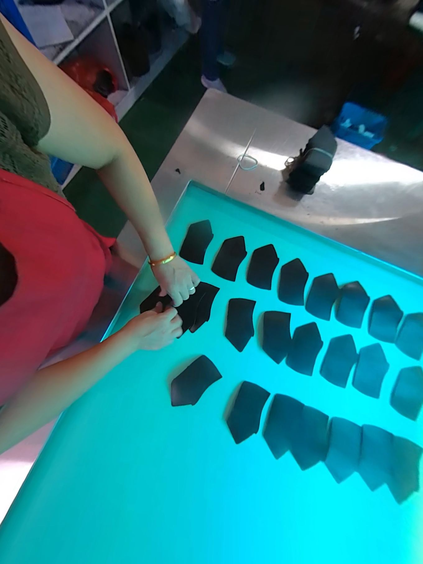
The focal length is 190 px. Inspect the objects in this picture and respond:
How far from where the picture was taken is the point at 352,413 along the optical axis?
46.8 cm

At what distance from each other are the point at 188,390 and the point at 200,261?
32.3 cm

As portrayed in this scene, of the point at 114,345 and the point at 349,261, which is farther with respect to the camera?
the point at 349,261

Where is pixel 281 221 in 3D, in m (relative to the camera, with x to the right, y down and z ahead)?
(0.202, -0.174, 0.554)

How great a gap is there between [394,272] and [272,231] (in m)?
0.352

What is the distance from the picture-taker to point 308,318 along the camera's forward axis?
515 mm

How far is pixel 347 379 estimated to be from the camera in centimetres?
48.6

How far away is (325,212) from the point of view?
551mm

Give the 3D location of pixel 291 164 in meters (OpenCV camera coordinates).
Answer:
(0.233, -0.339, 0.553)

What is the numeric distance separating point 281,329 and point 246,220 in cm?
32.0

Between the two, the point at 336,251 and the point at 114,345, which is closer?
the point at 114,345

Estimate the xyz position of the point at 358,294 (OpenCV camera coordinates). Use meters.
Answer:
(0.416, 0.035, 0.541)

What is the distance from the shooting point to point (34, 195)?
0.177 meters

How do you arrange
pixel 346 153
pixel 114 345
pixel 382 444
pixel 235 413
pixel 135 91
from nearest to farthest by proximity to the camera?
pixel 114 345 → pixel 235 413 → pixel 382 444 → pixel 346 153 → pixel 135 91

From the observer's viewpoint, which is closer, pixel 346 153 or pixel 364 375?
pixel 364 375

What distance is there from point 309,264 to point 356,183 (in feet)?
5.829

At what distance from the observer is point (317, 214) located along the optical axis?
1.804 feet

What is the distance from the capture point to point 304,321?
51.1 centimetres

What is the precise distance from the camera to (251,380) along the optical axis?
47.2 cm

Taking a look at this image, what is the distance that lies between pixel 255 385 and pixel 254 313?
6.92 inches

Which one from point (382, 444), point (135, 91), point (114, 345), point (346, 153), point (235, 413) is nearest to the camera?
point (114, 345)

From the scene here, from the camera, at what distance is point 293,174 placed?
21.77 inches

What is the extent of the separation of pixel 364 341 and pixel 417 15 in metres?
1.368
